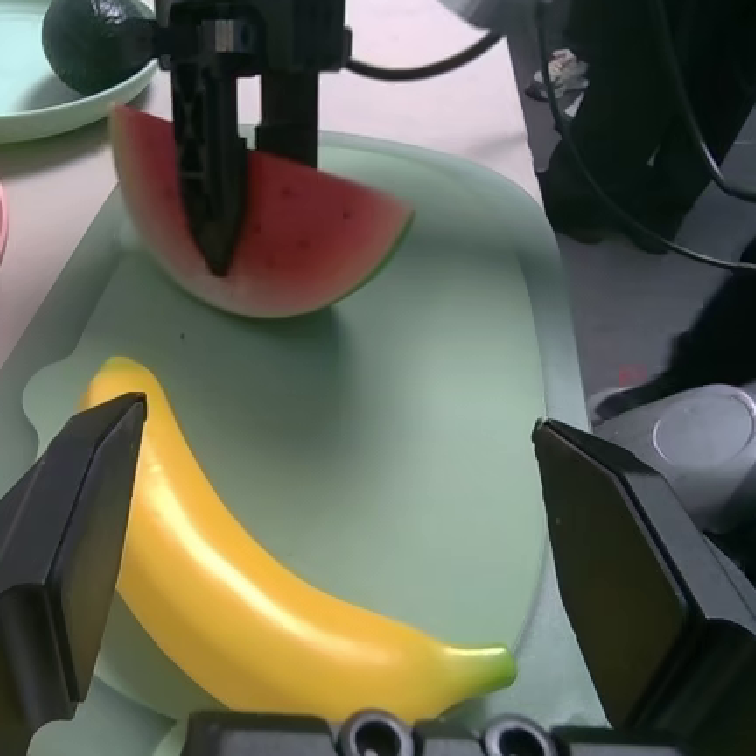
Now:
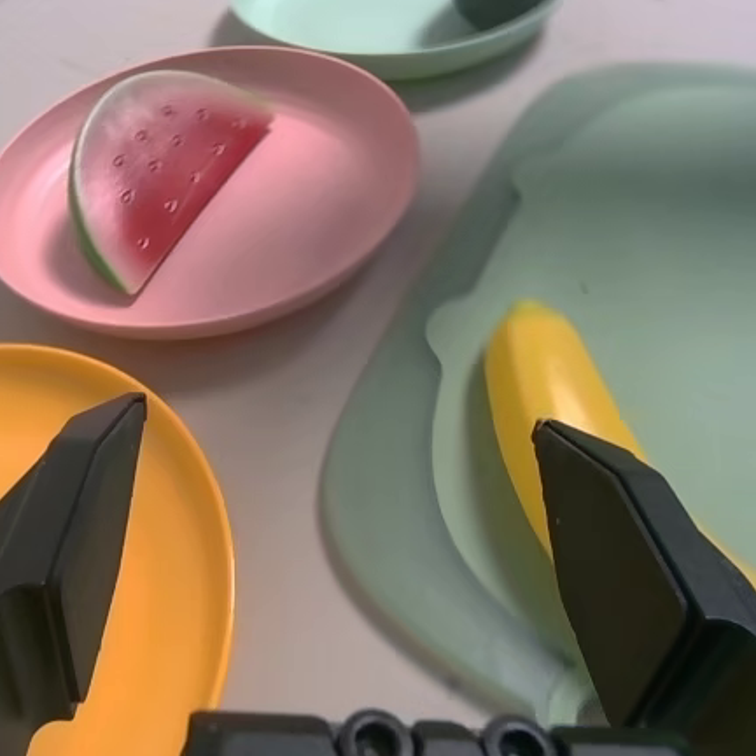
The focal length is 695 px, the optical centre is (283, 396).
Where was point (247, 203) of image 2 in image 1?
out of view
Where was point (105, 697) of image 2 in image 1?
out of view
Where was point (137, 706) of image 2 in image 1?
out of view
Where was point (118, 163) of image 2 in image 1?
out of view
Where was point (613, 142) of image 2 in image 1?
hidden
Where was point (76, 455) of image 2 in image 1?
on the gripper
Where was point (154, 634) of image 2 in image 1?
out of view
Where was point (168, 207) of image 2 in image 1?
out of view
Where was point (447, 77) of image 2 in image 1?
[50, 143]
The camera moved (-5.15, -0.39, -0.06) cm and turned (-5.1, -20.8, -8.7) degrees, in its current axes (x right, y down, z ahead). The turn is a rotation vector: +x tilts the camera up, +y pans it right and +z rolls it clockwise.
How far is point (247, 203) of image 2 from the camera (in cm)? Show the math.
Same point in image 1: out of view, so can't triangulate
Depth: about 32.3 cm
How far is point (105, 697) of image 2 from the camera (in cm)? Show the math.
Same point in image 1: out of view, so can't triangulate
Depth: about 20.4 cm
